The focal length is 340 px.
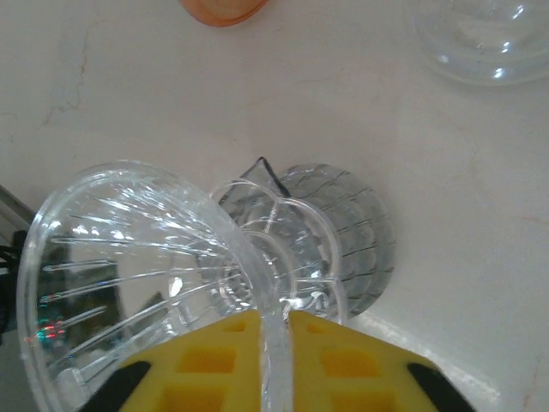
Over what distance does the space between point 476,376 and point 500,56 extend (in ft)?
0.634

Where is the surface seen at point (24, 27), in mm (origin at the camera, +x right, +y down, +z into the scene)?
(-309, -222, 415)

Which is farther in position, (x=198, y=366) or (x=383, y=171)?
(x=383, y=171)

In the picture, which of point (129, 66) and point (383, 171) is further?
point (129, 66)

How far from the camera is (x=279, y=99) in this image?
0.851 ft

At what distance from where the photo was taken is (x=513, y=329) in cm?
19.8

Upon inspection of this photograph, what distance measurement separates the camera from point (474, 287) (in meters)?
0.206

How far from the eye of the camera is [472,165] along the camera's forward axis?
0.203 m

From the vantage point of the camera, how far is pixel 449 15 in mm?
201

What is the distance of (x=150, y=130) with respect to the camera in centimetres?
32.5

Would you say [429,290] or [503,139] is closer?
[503,139]

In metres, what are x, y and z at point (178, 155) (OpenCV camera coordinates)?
(-0.087, -0.046, 0.311)

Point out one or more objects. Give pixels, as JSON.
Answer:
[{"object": "clear ribbed dripper", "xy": [129, 249]}]

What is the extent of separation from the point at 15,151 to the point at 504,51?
1.763 ft

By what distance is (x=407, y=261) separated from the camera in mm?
224

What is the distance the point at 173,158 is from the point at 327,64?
0.161 meters

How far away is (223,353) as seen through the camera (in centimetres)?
7.0

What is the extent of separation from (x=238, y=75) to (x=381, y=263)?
184 millimetres
